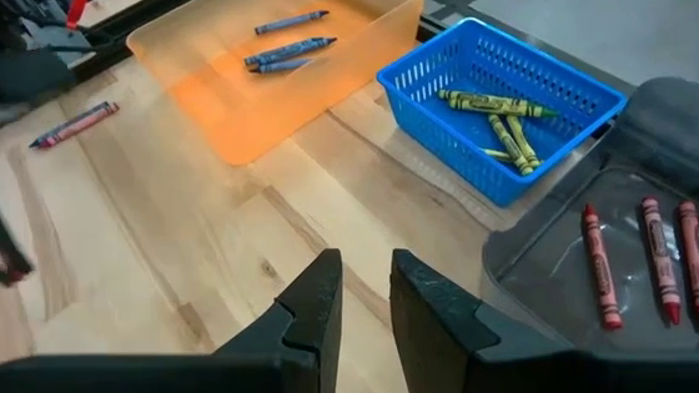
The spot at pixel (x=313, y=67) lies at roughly 13.9 in from the camera.
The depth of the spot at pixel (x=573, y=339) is 10.2 in.
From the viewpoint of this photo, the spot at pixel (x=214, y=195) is 14.2 in away.
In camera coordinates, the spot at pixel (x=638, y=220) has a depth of 11.8 in.
